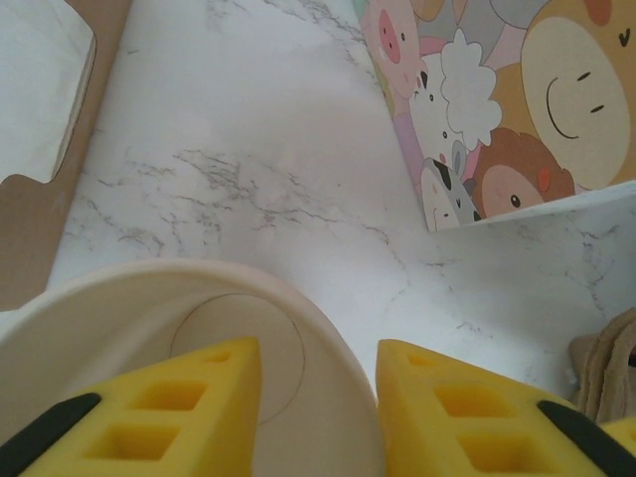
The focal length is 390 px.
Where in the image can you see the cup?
[149,298]

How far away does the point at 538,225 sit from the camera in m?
0.248

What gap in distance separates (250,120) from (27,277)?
142 millimetres

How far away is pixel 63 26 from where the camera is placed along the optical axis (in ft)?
0.665

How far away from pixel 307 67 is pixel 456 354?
19.6 centimetres

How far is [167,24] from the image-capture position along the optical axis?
0.228m

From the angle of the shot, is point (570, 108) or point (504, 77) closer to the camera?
point (570, 108)

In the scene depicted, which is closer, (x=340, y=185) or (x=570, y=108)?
(x=570, y=108)

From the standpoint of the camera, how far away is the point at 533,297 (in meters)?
0.243

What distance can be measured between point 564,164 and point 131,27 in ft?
0.772

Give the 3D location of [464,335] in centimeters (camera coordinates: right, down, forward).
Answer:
(8.9, 6.0, 23.5)

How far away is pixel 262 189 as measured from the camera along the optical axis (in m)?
0.226

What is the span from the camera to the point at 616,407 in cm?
18.4

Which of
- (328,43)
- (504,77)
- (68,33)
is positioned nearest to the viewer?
(504,77)

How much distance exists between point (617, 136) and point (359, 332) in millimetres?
157

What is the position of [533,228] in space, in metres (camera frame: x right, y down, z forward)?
(0.138, -0.006, 0.247)

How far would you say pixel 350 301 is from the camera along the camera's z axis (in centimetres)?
22.7

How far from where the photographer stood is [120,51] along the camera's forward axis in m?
0.223
